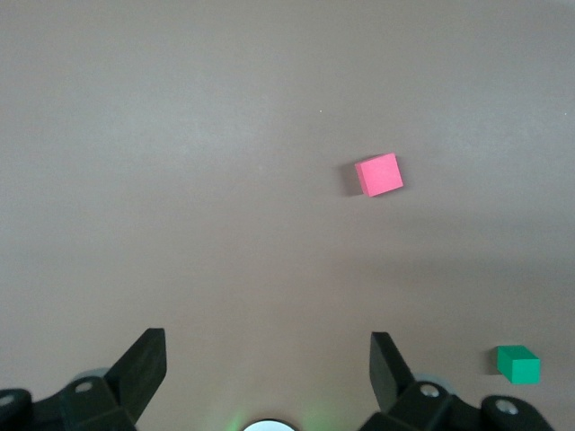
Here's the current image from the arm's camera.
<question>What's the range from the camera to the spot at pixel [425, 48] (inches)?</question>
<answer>Estimated at 23.9 in.</answer>
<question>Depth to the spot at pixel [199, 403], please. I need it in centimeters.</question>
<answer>I'd estimate 73.2 cm.</answer>
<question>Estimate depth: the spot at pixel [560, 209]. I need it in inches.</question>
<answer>It's 25.2 in away.</answer>
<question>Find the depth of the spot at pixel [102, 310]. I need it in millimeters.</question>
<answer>Somewhere near 709 mm.</answer>
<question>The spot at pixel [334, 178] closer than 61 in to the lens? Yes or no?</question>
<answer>yes</answer>
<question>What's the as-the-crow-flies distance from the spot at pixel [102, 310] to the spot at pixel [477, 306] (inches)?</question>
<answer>roughly 29.5 in</answer>
